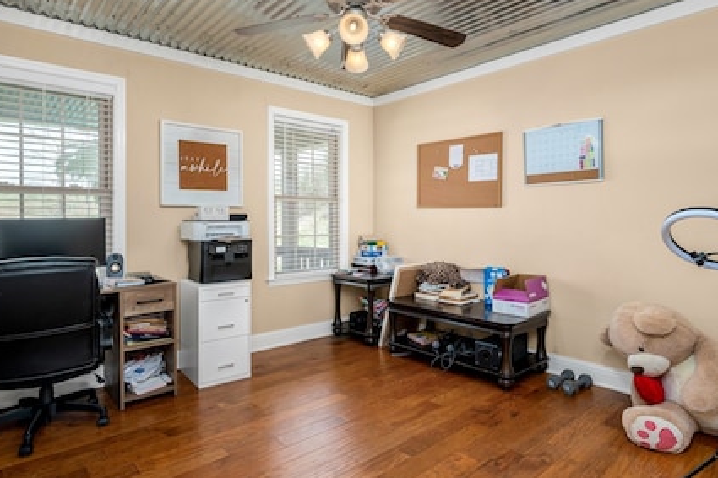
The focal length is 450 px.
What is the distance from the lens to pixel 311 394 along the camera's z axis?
3222mm

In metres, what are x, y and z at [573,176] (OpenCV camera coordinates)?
(1.65, -0.48, 3.35)

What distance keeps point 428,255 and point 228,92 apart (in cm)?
246

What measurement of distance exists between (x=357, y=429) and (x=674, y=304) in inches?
86.6

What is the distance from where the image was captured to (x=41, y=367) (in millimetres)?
2571

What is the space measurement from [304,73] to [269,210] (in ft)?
4.51

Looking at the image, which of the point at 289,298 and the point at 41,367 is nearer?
the point at 41,367

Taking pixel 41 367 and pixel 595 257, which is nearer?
pixel 41 367

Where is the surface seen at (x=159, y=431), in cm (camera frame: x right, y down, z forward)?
(-116, 113, 274)

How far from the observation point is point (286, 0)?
113 inches

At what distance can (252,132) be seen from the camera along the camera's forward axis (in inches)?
166

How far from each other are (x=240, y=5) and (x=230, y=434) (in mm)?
2711

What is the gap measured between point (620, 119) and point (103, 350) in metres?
3.74

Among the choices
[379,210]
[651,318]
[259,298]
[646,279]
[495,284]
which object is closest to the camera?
[651,318]

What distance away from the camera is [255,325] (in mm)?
4298

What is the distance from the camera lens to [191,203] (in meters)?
3.88

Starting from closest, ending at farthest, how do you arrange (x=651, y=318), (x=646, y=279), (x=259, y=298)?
1. (x=651, y=318)
2. (x=646, y=279)
3. (x=259, y=298)

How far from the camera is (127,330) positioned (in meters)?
3.19

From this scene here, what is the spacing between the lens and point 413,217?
471 cm

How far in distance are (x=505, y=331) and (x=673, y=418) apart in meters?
1.09

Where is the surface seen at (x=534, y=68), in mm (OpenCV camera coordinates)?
(1446, -1401, 3562)

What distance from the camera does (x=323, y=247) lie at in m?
4.87

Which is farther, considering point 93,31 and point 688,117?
point 93,31
